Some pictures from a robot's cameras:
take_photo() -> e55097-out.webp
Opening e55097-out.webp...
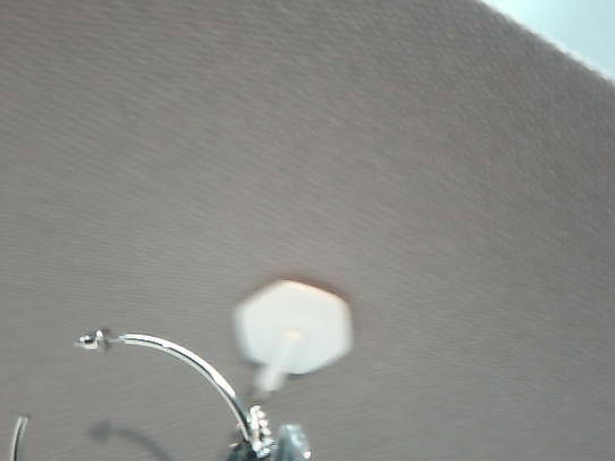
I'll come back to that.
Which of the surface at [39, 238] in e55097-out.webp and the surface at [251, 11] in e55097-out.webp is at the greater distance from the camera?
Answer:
The surface at [39, 238] in e55097-out.webp is farther.
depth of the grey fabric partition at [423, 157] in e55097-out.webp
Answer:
Close to 12.3 cm.
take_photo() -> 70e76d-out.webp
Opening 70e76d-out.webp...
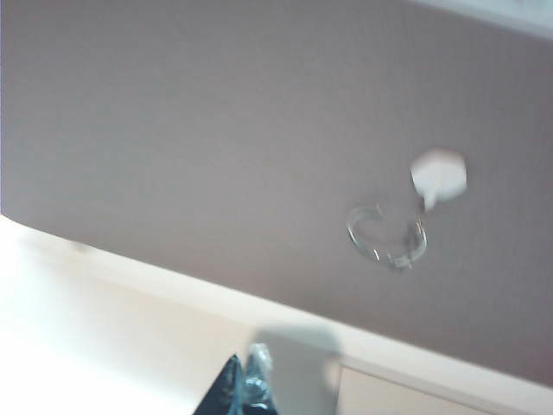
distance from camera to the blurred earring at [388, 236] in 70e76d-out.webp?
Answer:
The camera is 28.4 cm from the blurred earring at [388, 236] in 70e76d-out.webp.
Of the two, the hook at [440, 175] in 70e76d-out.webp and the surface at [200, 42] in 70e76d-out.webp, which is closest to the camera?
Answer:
Looks like the surface at [200, 42] in 70e76d-out.webp.
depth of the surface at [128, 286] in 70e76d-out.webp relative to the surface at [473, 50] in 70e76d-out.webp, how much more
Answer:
by 26.8 cm
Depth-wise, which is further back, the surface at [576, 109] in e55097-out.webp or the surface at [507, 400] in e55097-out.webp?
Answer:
The surface at [507, 400] in e55097-out.webp, by depth.
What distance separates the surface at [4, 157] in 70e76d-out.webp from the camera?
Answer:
The depth is 32.2 cm.
